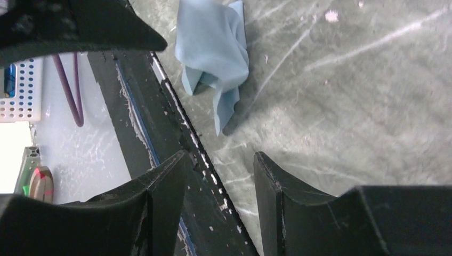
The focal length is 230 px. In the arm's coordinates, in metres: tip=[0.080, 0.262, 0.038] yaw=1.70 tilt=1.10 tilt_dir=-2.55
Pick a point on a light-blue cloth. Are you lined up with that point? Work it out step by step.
Light-blue cloth: at (211, 41)
Where the gripper would land if it went straight down: (247, 154)
Error right in the image ≈ -0.002 m
Error up in the image ≈ 0.074 m
Image right, in the arm's axes = (cos(yaw), sin(yaw)) = (cos(1.70), sin(1.70)) = (-0.129, 0.992)
Image up, in the arm's axes = (-sin(yaw), cos(yaw)) = (-0.992, -0.129)
Move = error right · image right + error up · image up = -0.002 · (-0.129, 0.992) + 0.074 · (-0.992, -0.129) = (-0.073, -0.012) m
Goal = tip + move = (0.080, 0.262) + (-0.073, -0.012) = (0.007, 0.250) m
Distance to move = √((-0.073)² + (-0.012)²) = 0.074 m
Lined up (within 0.02 m)? 0.074 ≥ 0.02, so no
